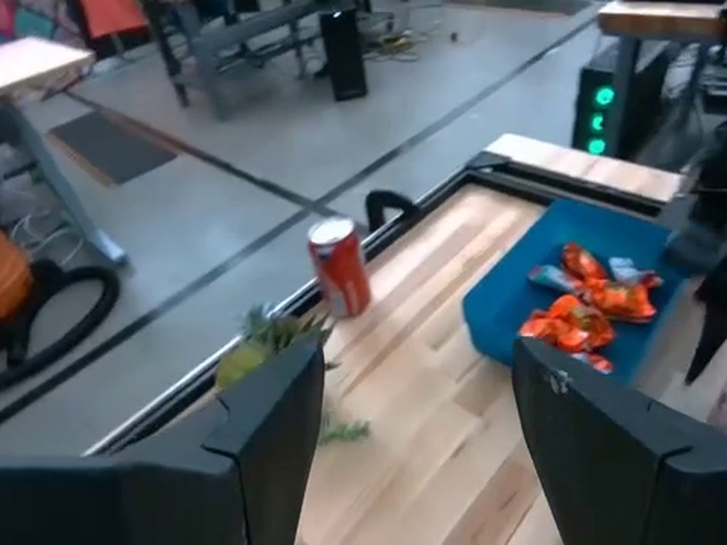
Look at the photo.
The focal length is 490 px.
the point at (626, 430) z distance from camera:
6.5 cm
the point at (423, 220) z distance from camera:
79.3 cm
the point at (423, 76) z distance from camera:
365.2 cm
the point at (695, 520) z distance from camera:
5.4 cm
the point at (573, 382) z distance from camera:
8.0 cm
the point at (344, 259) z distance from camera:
59.0 cm
